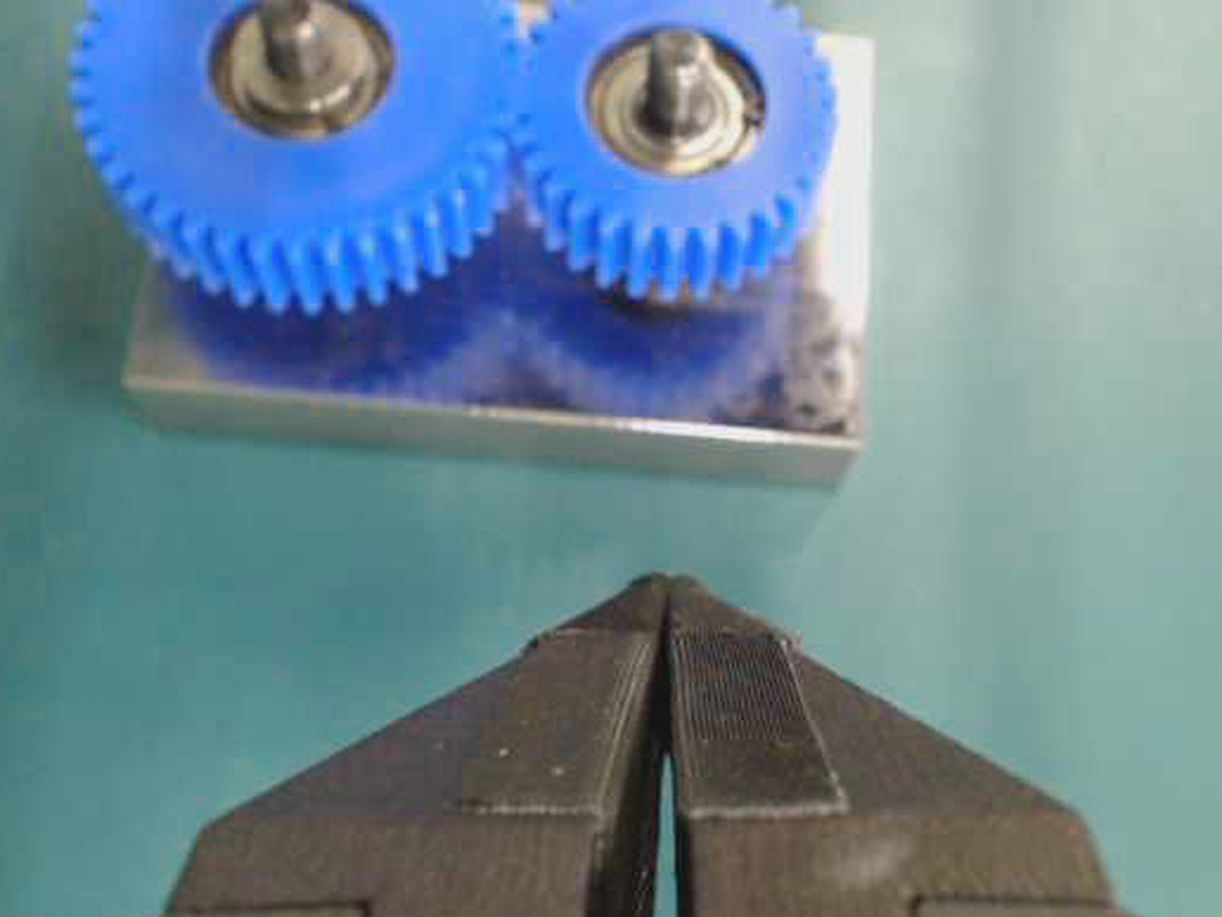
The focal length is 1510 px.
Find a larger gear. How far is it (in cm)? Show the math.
Location: (351, 214)
Endpoints: (93, 156), (507, 156)
Size in pixels = 507 - 93 = 414 px
Real size ≈ 7.1 cm
Distance = focal length × real size / size in pixels = 1510 × 7.1 / 414 = 25.9 cm
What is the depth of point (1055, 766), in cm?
30.0
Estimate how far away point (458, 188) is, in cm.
26.3
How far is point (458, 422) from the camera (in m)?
0.30
